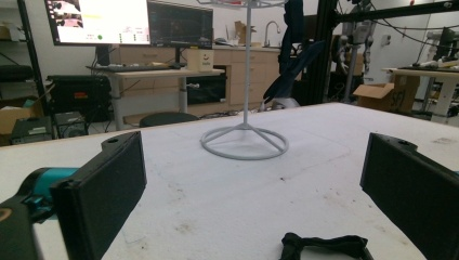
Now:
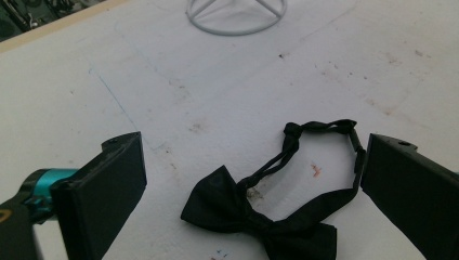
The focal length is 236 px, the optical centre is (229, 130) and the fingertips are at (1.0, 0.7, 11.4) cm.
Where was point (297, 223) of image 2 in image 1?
out of view
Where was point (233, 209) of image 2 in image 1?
out of view
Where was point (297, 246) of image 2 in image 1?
out of view
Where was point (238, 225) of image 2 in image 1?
out of view
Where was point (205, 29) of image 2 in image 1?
[213, 152]
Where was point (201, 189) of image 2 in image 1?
out of view
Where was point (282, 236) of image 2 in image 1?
out of view
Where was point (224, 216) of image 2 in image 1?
out of view
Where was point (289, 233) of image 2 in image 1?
out of view
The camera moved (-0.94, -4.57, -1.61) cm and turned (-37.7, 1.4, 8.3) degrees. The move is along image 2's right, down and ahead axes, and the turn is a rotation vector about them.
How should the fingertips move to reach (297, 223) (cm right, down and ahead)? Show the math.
Same point in image 1: out of view, so can't triangulate
Estimated depth ≈ 14.9 cm
Right of the camera = (x - centre x) * depth / focal length = (297 - 229) * 14.9 / 236 = 4.3 cm
Down from the camera = (y - centre y) * depth / focal length = (223 - 130) * 14.9 / 236 = 5.9 cm
Offset = (right, down, depth) - fingertips = (4.3, 5.9, 14.9) - (1.0, 0.7, 11.4) = (3.3, 5.2, 3.5) cm
If I closed now, would that point be between the fingertips? no
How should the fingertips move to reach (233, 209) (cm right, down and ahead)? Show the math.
Same point in image 1: out of view, so can't triangulate
Estimated depth ≈ 15.6 cm
Right of the camera = (x - centre x) * depth / focal length = (233 - 229) * 15.6 / 236 = 0.3 cm
Down from the camera = (y - centre y) * depth / focal length = (209 - 130) * 15.6 / 236 = 5.2 cm
Offset = (right, down, depth) - fingertips = (0.3, 5.2, 15.6) - (1.0, 0.7, 11.4) = (-0.7, 4.5, 4.2) cm
If I closed now, would that point be between the fingertips? no
